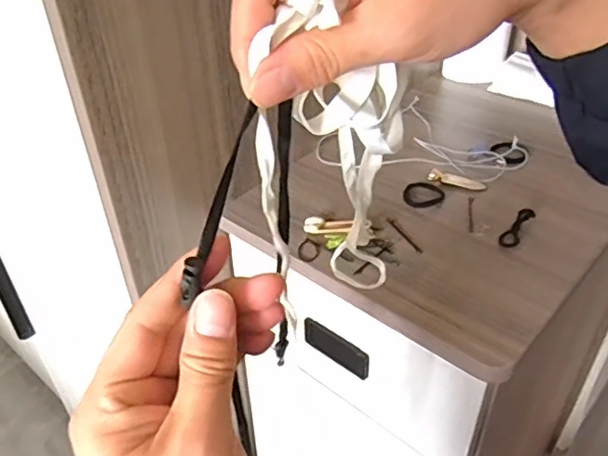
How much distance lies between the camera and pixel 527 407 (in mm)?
1015

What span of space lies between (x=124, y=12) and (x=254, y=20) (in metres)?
0.20

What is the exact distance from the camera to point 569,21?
0.28m

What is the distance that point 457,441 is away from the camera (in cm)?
51.2

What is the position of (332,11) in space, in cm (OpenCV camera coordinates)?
(1.2, -8.8, 23.6)

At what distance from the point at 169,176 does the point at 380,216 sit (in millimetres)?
197

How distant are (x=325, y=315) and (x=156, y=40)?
0.923ft

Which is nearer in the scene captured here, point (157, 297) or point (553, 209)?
point (157, 297)

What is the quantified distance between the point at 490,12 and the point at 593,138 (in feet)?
0.40

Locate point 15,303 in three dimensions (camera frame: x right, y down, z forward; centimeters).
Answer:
(-41.3, 10.9, 81.0)

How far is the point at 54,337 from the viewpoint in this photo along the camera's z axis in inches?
37.84

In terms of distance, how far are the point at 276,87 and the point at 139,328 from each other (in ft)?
0.39

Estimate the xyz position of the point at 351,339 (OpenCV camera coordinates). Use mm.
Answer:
(43, 102, 533)

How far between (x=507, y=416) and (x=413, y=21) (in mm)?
935

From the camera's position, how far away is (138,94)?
0.44 metres

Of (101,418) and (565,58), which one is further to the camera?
(565,58)

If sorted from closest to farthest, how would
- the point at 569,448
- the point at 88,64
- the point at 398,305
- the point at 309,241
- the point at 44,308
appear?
the point at 88,64 < the point at 398,305 < the point at 309,241 < the point at 44,308 < the point at 569,448

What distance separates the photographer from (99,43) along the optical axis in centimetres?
39.7

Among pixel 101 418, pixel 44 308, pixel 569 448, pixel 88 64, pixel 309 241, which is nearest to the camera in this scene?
pixel 101 418

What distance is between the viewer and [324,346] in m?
0.56

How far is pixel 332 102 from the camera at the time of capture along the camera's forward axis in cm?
29.5

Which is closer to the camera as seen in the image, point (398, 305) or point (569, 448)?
point (398, 305)

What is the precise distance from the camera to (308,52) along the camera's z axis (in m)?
0.25
